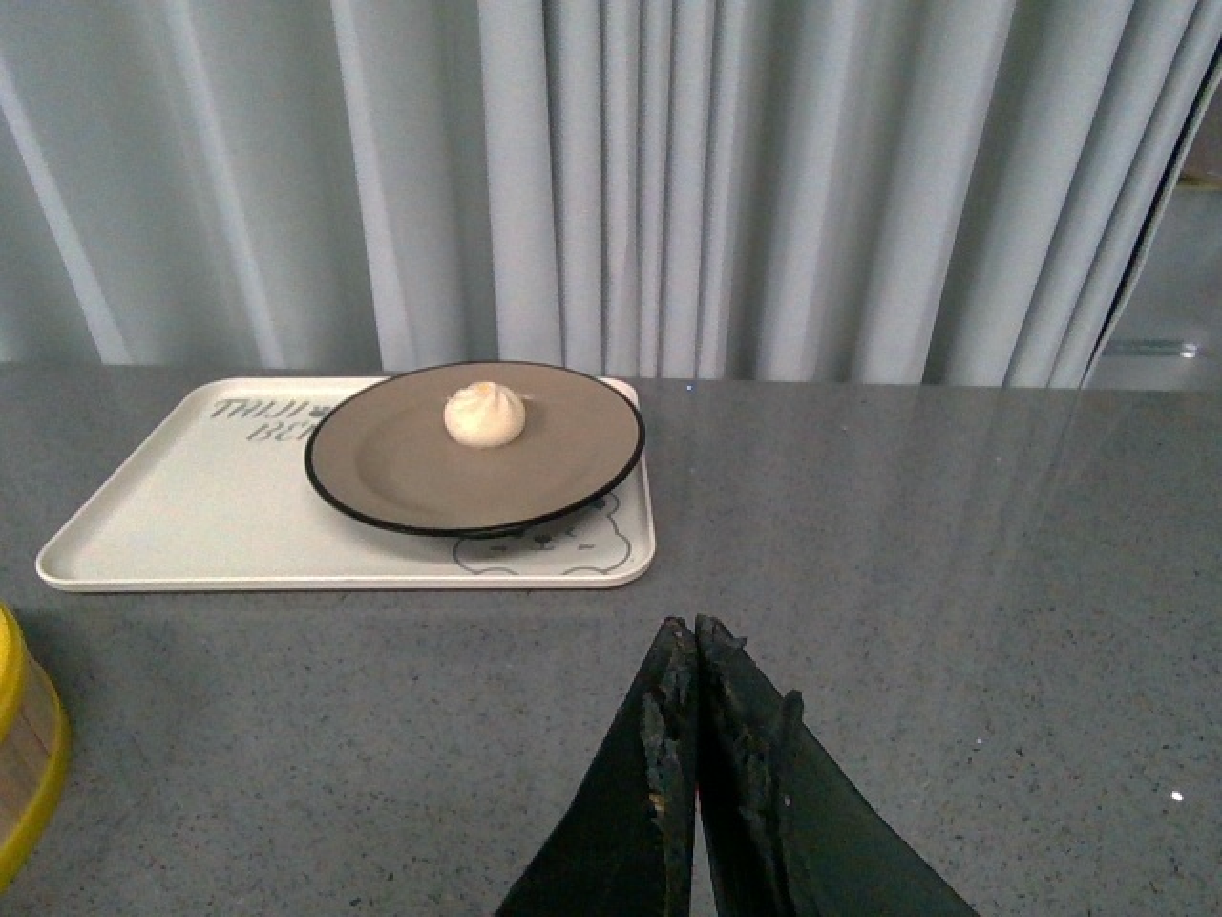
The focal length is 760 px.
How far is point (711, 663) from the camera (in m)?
0.087
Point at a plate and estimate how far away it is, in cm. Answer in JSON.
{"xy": [384, 459], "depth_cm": 52.8}
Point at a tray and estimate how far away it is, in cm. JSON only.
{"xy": [214, 507], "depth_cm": 52.5}
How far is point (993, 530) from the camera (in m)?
0.518
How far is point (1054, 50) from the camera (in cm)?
55.8
